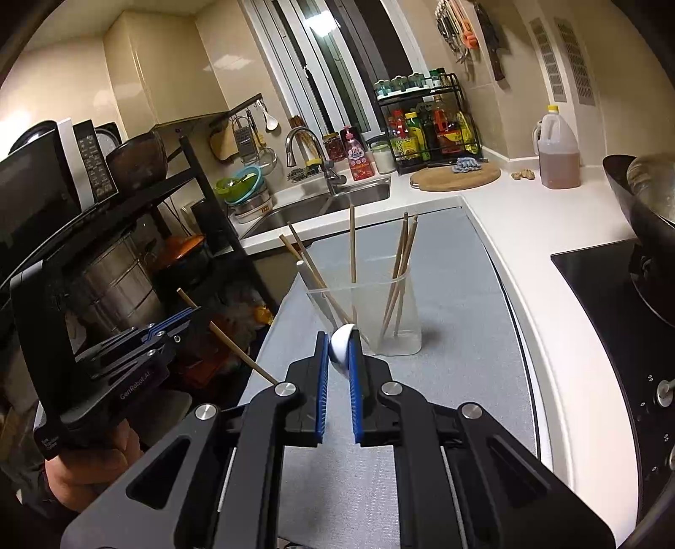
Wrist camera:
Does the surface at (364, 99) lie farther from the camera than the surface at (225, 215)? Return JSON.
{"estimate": true}
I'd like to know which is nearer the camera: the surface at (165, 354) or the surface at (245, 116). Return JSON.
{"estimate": "surface at (165, 354)"}
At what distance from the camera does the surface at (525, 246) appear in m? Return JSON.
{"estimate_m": 0.396}
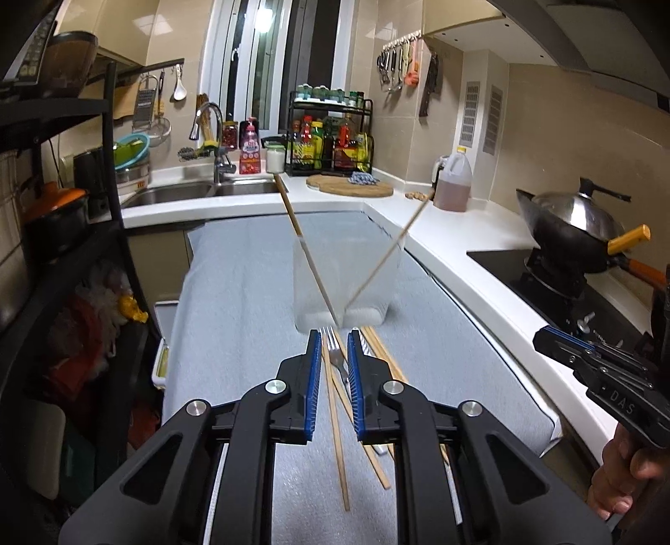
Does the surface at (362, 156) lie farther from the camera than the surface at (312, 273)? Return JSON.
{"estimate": true}
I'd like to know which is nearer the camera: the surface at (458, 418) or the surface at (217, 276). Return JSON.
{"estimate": "surface at (458, 418)"}
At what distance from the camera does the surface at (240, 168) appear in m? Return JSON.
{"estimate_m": 1.099}
